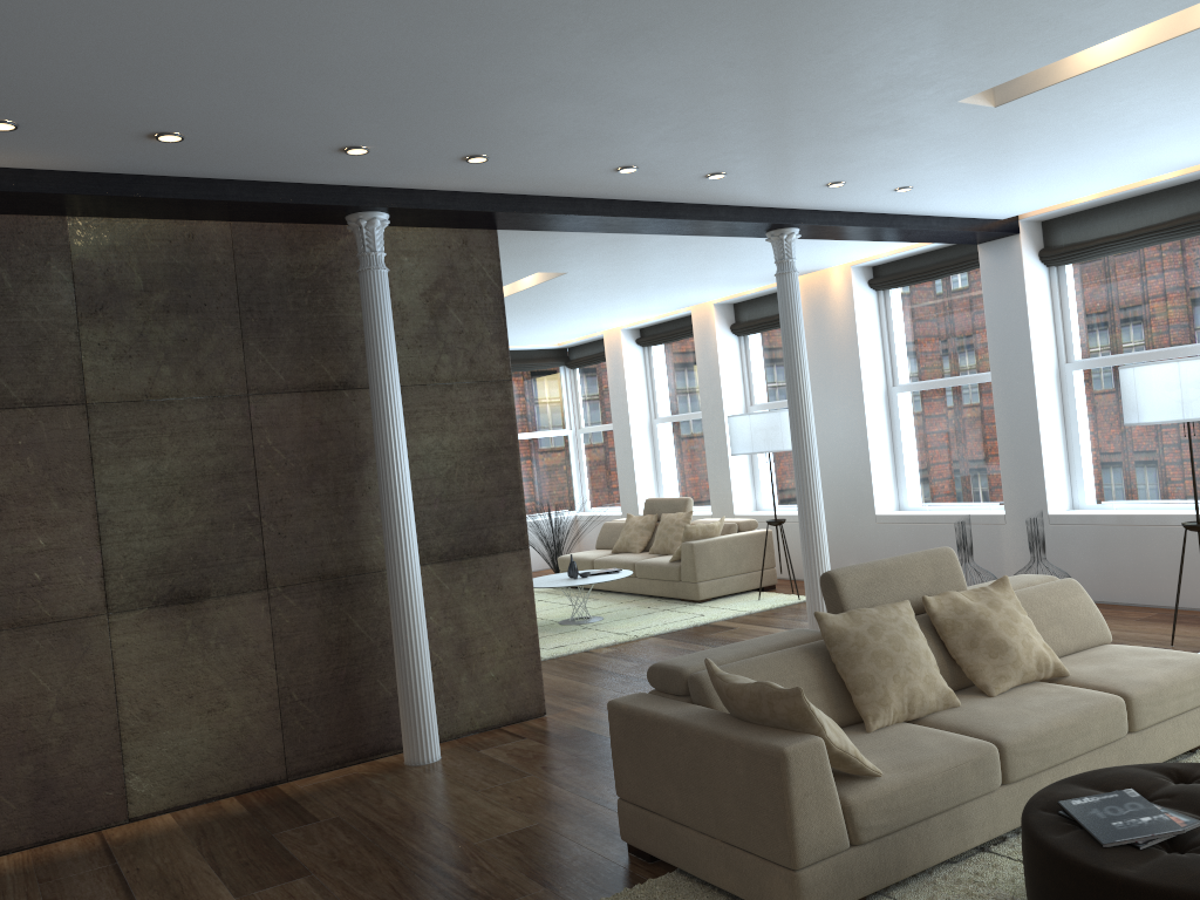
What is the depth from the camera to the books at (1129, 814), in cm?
290.5
